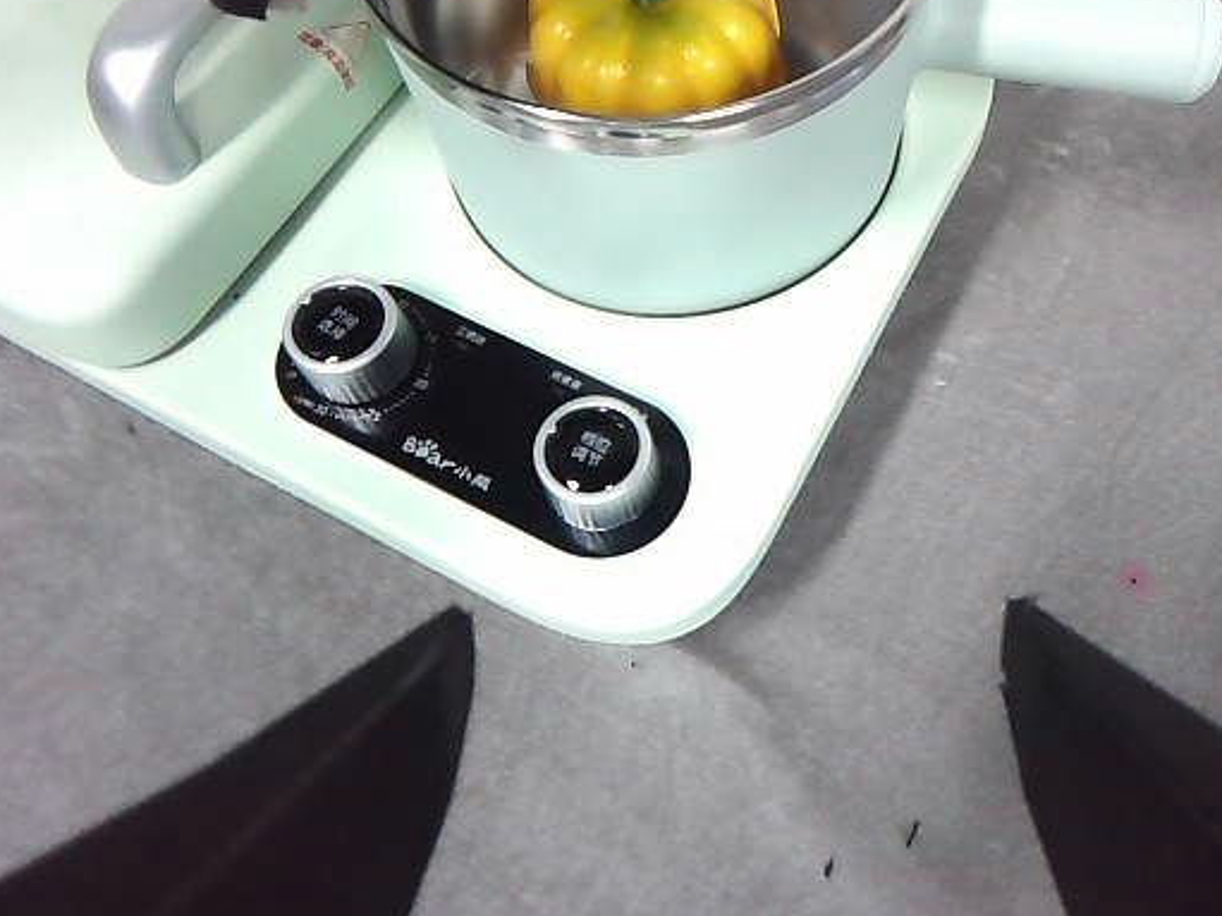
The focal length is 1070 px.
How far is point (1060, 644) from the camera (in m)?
0.107
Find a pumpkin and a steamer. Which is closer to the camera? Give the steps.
Pumpkin: at (651, 22), depth ≈ 32.1 cm
Steamer: at (668, 192), depth ≈ 27.7 cm
Comparison: 27.7 < 32.1
Closer: steamer
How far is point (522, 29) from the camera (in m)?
0.342
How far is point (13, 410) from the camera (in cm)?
38.8
